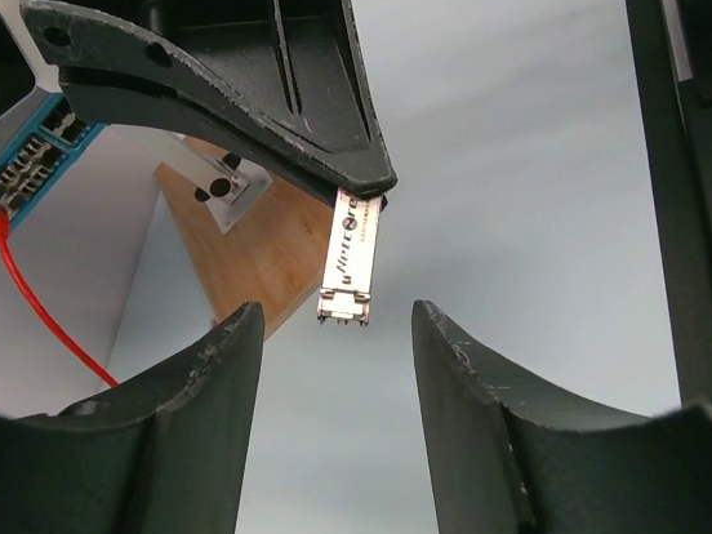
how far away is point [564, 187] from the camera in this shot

0.449 m

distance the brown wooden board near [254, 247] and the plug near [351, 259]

0.488 m

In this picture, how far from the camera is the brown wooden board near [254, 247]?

0.628 m

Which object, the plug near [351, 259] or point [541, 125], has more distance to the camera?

Point [541, 125]

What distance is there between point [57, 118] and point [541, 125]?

0.418 m

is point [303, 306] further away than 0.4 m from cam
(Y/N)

Y

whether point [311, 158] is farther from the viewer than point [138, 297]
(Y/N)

N

